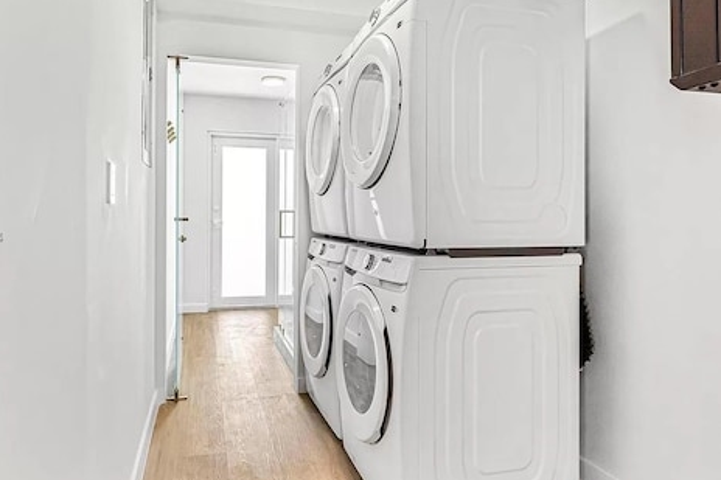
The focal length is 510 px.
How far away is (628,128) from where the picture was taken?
77.4 inches

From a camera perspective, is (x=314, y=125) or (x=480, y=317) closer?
(x=480, y=317)

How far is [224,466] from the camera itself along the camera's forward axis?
7.09 ft

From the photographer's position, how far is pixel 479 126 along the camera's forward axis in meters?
1.74

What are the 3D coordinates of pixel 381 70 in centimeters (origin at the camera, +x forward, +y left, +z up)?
(181, -7, 60)

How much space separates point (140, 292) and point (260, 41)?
1.74 m

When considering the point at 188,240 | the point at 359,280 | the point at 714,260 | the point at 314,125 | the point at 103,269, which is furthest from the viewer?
the point at 188,240

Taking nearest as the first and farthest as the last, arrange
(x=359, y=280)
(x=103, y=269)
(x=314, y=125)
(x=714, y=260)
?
(x=103, y=269) → (x=714, y=260) → (x=359, y=280) → (x=314, y=125)

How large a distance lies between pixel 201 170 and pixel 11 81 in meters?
4.95

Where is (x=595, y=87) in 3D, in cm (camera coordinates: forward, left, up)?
(212, -93, 61)

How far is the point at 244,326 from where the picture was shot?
481 cm

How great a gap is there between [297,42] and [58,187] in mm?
2535

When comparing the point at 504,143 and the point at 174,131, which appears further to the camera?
the point at 174,131

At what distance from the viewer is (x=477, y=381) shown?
5.75 feet

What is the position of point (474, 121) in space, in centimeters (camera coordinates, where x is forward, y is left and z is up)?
(174, -37, 40)

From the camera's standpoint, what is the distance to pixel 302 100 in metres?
3.13

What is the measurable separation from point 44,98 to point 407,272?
3.80 feet

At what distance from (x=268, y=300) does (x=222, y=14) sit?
11.6 ft

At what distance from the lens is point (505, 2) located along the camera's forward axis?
178cm

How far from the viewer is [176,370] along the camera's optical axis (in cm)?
290

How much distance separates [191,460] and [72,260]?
5.10 ft

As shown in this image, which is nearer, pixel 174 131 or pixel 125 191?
pixel 125 191

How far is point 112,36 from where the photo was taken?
1395 mm
